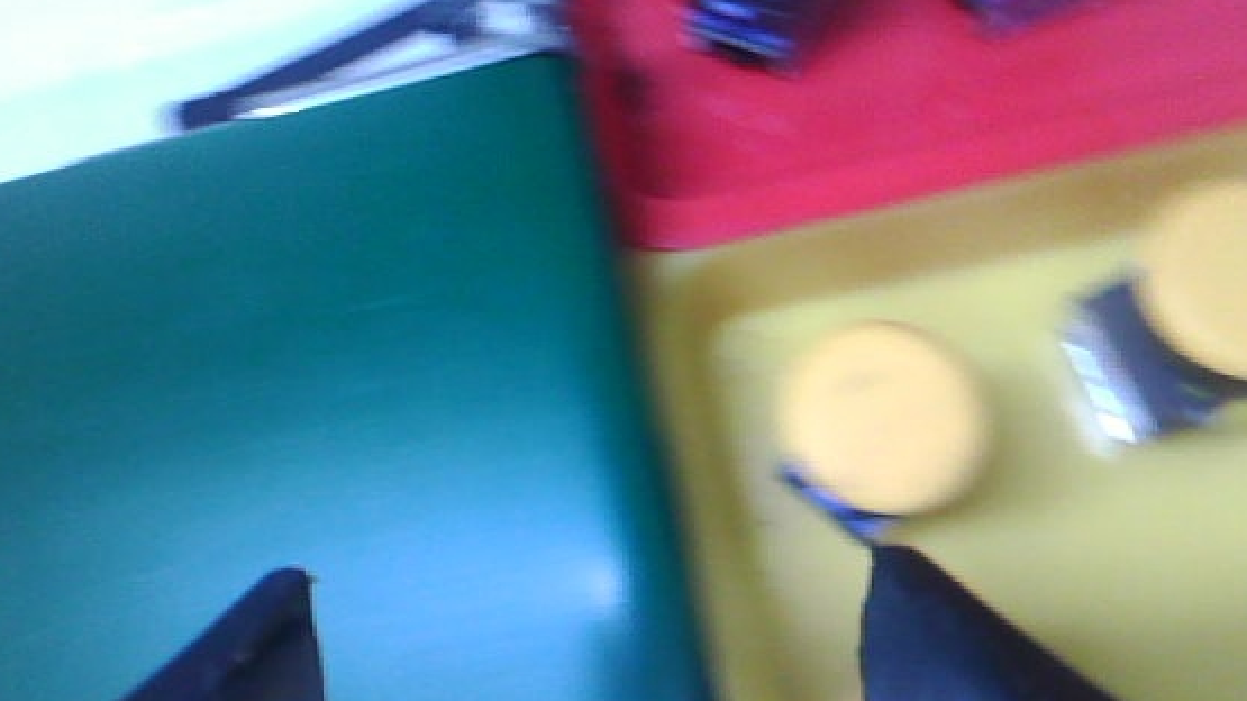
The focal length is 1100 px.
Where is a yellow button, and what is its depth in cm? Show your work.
Location: (884, 421)
Edges: (799, 357), (974, 480)
Apparent span = sqrt((974 - 799)^2 + (480 - 357)^2) = 214 px
Actual span ≈ 4.1 cm
Distance from the camera = focal length * actual span / apparent span = 1100 * 4.1 / 214 = 21.1 cm
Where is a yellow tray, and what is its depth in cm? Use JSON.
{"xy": [1149, 562], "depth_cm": 27.5}
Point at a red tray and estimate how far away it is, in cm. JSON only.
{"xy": [908, 106], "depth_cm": 31.2}
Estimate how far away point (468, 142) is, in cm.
25.6
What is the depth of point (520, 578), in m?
0.23
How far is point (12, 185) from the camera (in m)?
0.27
